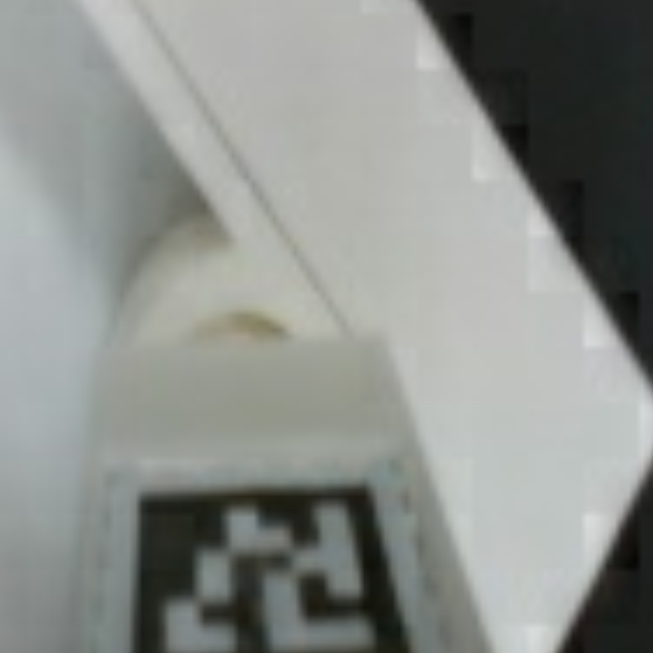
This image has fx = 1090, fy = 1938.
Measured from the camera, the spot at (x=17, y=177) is 14.7 cm away.
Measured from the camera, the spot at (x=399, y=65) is 12.5 cm away.
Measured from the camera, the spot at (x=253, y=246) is 12.6 cm away.
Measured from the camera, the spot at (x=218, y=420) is 9.9 cm away.
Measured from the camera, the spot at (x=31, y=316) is 14.9 cm away.
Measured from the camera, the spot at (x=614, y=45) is 16.1 cm away.
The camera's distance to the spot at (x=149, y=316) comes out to 13.3 cm.
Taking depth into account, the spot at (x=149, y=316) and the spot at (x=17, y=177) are 2.7 cm apart.
